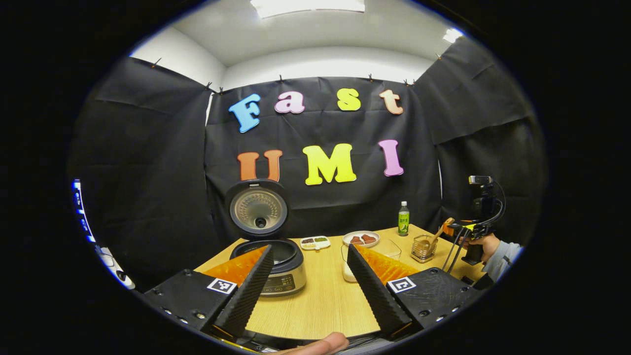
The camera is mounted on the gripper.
the spot at pixel (406,89) z-depth (centimetres): 103.0
larger camera distance the rice cooker at (278,268) or the spot at pixel (320,163): spot at pixel (320,163)
the lid at (257,208) observed depth (centimetres): 49.3
distance from camera to the spot at pixel (311,137) (centimetres): 106.3
the spot at pixel (423,228)/the spot at pixel (180,188) closer to camera: spot at pixel (180,188)
the spot at pixel (432,226) depth (centimetres): 95.9
the spot at pixel (308,229) depth (centimetres): 100.7
the spot at pixel (308,229)–the lid at (257,208) distance (centimetres): 59.9
